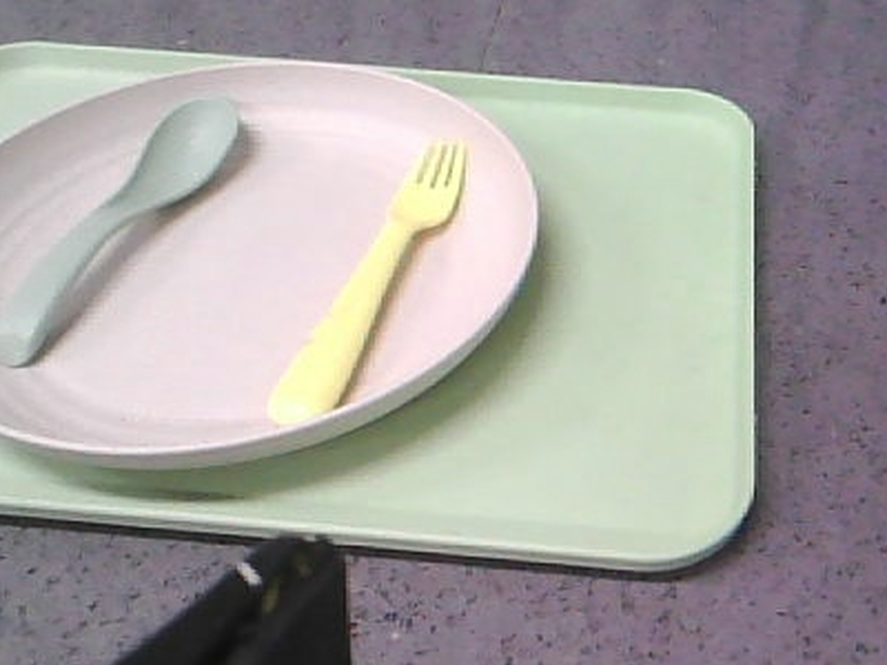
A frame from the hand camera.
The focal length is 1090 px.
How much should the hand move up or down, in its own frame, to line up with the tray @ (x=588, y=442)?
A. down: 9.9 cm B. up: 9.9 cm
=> A
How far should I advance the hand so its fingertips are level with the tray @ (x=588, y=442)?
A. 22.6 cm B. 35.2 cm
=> A
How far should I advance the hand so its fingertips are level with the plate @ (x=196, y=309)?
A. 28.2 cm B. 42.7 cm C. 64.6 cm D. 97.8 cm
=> A
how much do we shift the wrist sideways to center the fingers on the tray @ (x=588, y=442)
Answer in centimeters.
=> Left: 1.2 cm
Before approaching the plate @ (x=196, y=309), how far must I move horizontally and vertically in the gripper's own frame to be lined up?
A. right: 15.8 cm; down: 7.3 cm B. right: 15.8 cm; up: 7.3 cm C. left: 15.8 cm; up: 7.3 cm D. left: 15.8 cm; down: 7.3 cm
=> D
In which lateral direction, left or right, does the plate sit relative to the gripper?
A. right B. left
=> B
